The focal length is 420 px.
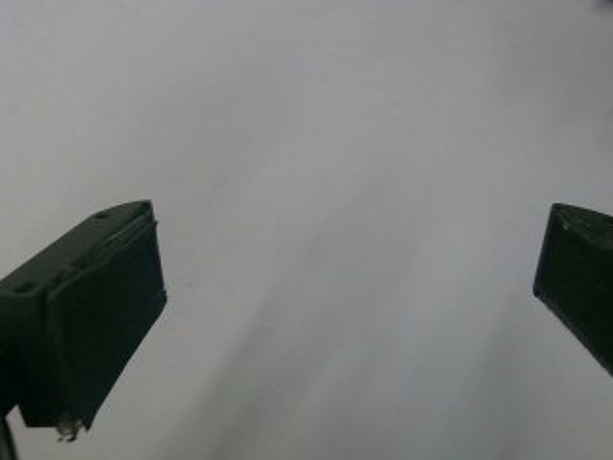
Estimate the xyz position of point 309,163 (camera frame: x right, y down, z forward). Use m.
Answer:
(0.001, -0.029, 0.184)

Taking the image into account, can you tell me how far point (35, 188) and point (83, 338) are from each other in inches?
5.63

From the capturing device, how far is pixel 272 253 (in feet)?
0.559

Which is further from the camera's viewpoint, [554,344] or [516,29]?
[516,29]

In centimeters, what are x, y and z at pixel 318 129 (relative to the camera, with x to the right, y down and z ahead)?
(0.6, -4.6, 19.0)

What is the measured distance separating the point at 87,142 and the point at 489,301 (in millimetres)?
186

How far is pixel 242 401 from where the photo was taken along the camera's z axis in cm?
15.2

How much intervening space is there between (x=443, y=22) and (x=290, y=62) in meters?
0.083

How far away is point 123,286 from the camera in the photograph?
0.262ft

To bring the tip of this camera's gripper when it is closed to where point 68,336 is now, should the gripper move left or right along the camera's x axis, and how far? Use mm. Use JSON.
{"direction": "left", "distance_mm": 51}

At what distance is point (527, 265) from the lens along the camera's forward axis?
0.167 metres

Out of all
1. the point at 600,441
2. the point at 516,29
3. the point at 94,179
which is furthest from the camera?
the point at 516,29

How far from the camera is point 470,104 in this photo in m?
0.194

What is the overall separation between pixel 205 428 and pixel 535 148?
0.594ft

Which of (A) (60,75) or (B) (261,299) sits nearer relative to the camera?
(B) (261,299)

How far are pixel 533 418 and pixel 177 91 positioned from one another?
0.204 meters

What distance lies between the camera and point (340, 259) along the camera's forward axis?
6.66 inches

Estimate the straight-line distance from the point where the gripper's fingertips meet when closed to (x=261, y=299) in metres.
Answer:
0.067

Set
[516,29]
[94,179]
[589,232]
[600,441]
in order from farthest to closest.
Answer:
1. [516,29]
2. [94,179]
3. [600,441]
4. [589,232]

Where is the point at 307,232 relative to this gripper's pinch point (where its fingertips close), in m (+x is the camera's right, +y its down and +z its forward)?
(-0.014, -0.001, 0.062)

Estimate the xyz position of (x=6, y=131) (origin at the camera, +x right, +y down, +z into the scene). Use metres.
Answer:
(-0.136, -0.045, 0.193)

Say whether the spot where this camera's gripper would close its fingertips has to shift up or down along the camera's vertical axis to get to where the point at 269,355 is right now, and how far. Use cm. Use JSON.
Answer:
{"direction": "down", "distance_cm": 4.5}

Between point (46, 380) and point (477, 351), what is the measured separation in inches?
5.57

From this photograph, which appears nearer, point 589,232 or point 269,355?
point 589,232

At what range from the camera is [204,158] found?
0.611 feet

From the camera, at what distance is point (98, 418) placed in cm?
15.0

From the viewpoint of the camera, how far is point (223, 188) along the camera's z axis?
0.593ft
